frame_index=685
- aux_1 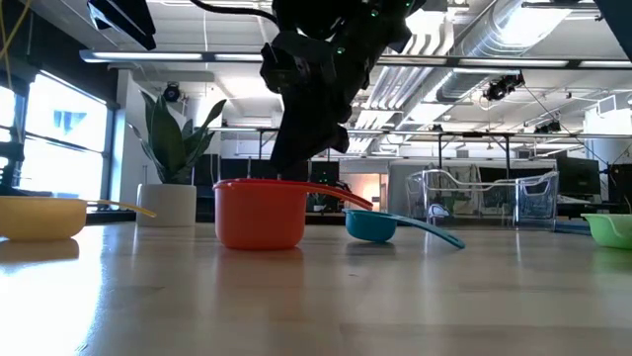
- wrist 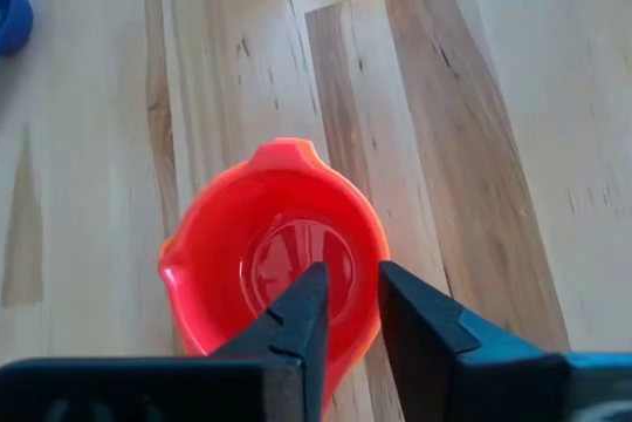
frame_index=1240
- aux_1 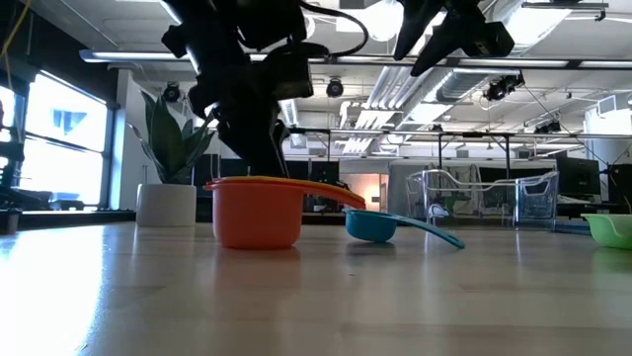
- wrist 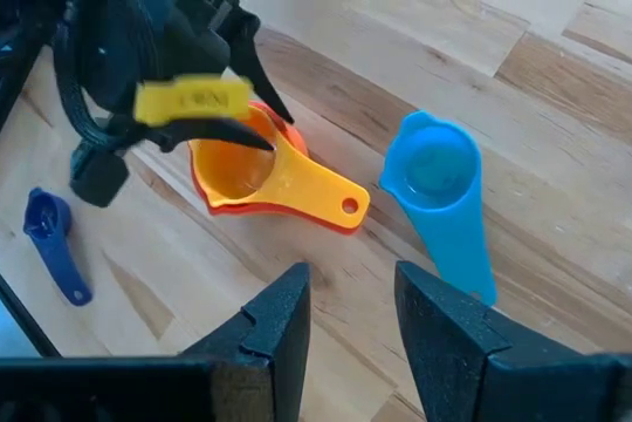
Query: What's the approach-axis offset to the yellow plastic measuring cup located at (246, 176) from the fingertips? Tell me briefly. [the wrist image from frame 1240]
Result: 17.6 cm or so.
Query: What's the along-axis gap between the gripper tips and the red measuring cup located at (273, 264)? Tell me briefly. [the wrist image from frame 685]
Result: 6.0 cm ahead.
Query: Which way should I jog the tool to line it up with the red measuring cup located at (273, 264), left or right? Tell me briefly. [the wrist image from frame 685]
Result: left
